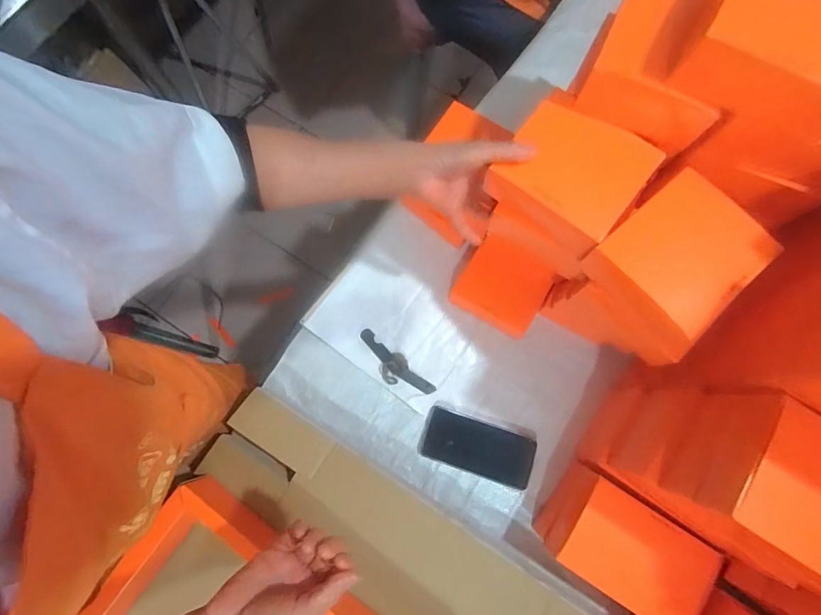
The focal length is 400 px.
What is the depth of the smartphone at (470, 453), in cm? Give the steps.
Edges: (423, 429), (533, 466)
Real span across the view ≈ 17.2 cm
Span in pixels = √((533 − 423)² + (466 − 429)²) = 116 px
Distance = focal length × real span ÷ span in pixels = 400 × 17.2 ÷ 116 = 59.3 cm
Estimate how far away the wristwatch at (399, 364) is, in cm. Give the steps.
Edges: (361, 331), (428, 394)
Real span across the view ≈ 14.3 cm
Span in pixels = √((428 − 361)² + (394 − 331)²) = 92 px
Distance = focal length × real span ÷ span in pixels = 400 × 14.3 ÷ 92 = 62.2 cm
